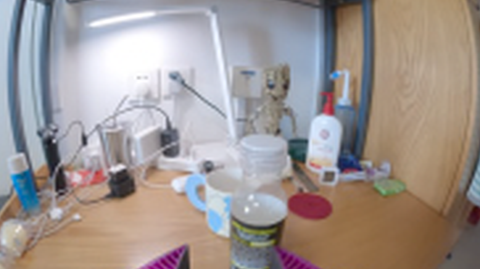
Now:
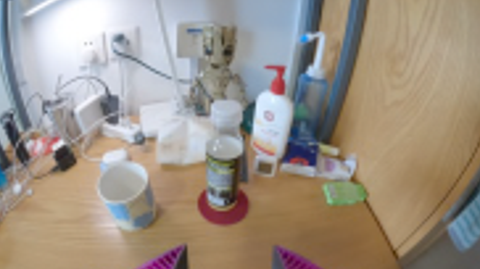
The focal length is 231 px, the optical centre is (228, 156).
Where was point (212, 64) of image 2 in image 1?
[273, 96]
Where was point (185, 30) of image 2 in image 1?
[239, 72]
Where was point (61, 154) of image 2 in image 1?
[122, 178]
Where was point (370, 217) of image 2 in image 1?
[413, 198]
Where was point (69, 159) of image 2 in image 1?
[129, 185]
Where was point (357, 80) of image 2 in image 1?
[376, 101]
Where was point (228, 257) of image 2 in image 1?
[336, 238]
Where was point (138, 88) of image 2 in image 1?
[188, 127]
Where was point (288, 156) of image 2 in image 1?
[340, 169]
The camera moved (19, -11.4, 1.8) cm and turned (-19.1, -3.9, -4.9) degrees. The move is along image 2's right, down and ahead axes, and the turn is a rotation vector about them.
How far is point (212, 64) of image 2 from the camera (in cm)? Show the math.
Same point in image 1: (273, 96)
Lens distortion: too large to triangulate
Depth ~ 42.7 cm
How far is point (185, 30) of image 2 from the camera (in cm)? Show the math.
Same point in image 1: (239, 72)
Lens distortion: too large to triangulate
Depth ~ 45.6 cm
